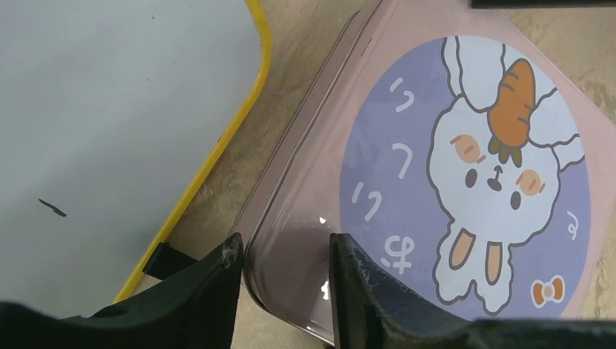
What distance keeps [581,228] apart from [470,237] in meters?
0.079

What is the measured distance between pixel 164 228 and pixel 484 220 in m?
0.144

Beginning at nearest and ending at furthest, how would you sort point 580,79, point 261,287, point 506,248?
point 261,287, point 506,248, point 580,79

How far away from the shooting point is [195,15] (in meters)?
0.123

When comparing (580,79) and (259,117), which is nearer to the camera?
(259,117)

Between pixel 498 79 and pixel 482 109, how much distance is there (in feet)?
0.062

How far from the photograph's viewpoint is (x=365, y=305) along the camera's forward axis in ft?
0.262

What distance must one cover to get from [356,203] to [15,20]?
11.7 cm

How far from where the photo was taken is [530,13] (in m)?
0.289

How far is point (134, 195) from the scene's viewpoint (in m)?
0.131

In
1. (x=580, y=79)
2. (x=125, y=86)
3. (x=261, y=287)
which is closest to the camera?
(x=125, y=86)

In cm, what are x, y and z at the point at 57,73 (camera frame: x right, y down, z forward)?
(-6.0, -2.4, 9.2)

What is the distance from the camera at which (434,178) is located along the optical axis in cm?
16.7

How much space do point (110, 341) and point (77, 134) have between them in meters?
0.076

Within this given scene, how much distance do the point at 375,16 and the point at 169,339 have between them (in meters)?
0.141

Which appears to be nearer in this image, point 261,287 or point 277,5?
point 261,287

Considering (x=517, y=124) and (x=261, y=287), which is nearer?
(x=261, y=287)

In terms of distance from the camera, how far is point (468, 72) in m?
0.175

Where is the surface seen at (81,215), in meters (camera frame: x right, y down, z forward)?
(-0.069, 0.012, 0.115)

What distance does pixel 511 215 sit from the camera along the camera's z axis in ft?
0.606

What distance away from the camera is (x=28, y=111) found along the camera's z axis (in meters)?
0.090

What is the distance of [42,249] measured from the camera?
0.357ft

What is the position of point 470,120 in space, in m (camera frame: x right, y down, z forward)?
(0.076, -0.025, 0.176)
